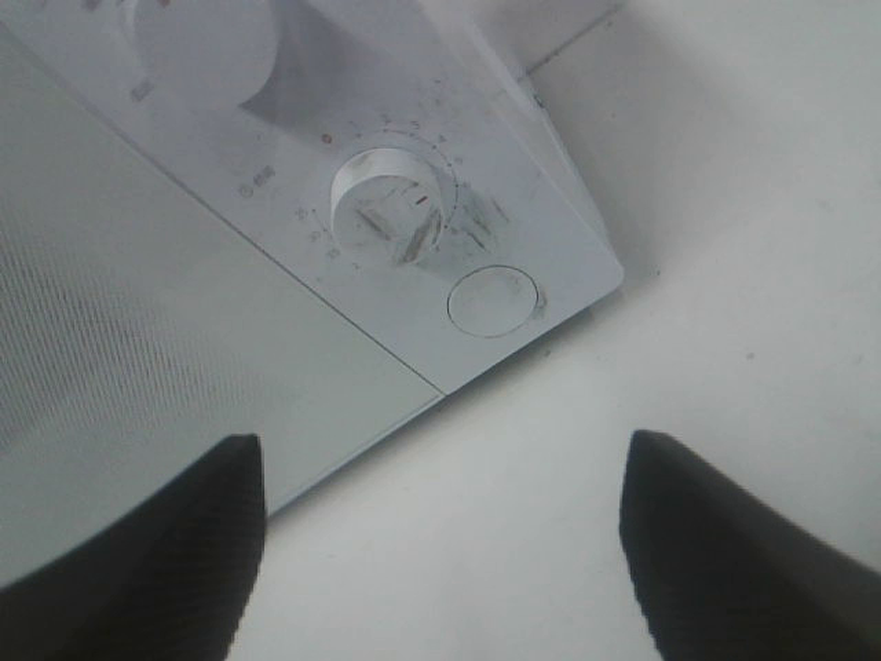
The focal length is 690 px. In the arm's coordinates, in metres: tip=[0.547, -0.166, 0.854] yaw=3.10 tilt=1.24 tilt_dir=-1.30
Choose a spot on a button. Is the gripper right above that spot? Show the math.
Button: pixel (494, 299)
Going straight down, the gripper lands at: (731, 648)
Gap right in the image ≈ -0.036 m
Gap up in the image ≈ 0.123 m
Image right, in the arm's axes = (cos(yaw), sin(yaw)) = (cos(3.10), sin(3.10)) = (-0.999, 0.042)
Image up, in the arm's axes = (-sin(yaw), cos(yaw)) = (-0.042, -0.999)
Move = gap right · image right + gap up · image up = -0.036 · (-0.999, 0.042) + 0.123 · (-0.042, -0.999) = (0.031, -0.124) m
Target = tip + move = (0.547, -0.166) + (0.031, -0.124) = (0.578, -0.290) m
Length of the move = √(0.031² + (-0.124)²) = 0.128 m
Lined up (within 0.02 m)? 0.128 ≥ 0.02, so no
